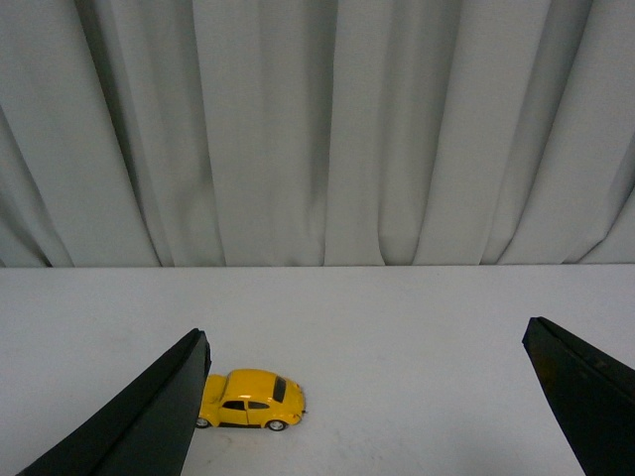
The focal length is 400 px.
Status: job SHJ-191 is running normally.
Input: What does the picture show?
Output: A small yellow toy car sits on a white surface in front of a grey curtain, with dark gripper fingers at both sides.
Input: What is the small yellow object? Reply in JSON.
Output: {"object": "toy car"}
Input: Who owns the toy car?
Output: I can't tell who owns it from the photo.
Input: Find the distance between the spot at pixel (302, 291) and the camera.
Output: Roughly 54.6 centimetres.
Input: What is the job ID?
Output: SHJ-191
